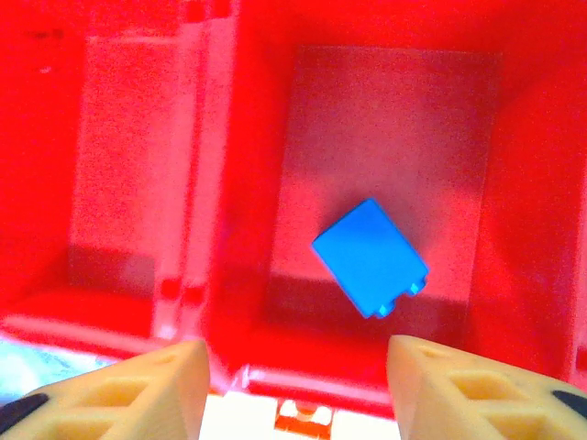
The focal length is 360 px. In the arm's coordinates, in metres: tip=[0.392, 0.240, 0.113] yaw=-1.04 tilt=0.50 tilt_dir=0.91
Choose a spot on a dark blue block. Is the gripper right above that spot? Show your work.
Dark blue block: pixel (376, 266)
Where the gripper would land: (332, 292)
Error right in the picture ≈ 0.021 m
Error up in the picture ≈ 0.018 m
Picture right, in the arm's axes = (cos(yaw), sin(yaw)) = (cos(-1.04), sin(-1.04)) = (0.506, -0.862)
Picture up, in the arm's axes = (-sin(yaw), cos(yaw)) = (0.862, 0.506)
Move = error right × picture right + error up × picture up = 0.021 × (0.506, -0.862) + 0.018 × (0.862, 0.506) = (0.026, -0.009) m
Target = tip + move = (0.392, 0.240) + (0.026, -0.009) = (0.418, 0.231) m
Distance to move = √(0.026² + (-0.009)²) = 0.028 m
Lined up (within 0.02 m)? 0.028 ≥ 0.02, so no
